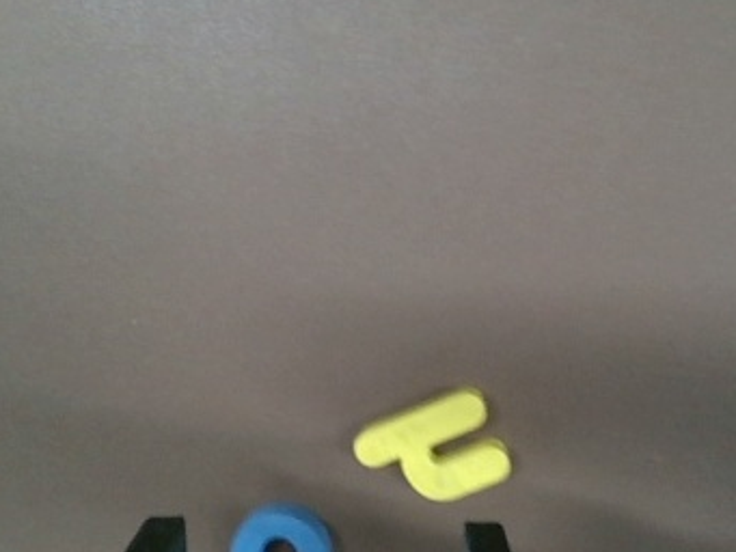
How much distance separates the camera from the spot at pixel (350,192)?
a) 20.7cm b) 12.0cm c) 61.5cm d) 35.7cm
a
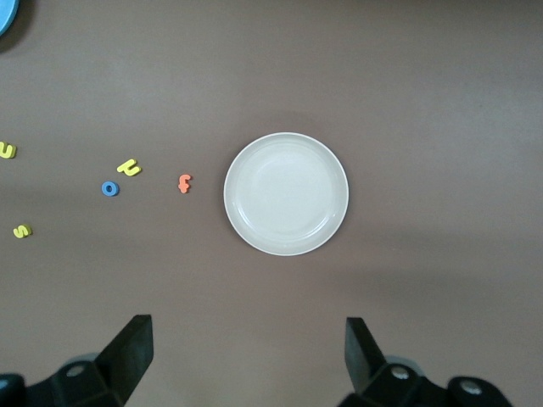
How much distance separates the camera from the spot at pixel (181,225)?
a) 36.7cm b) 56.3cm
b
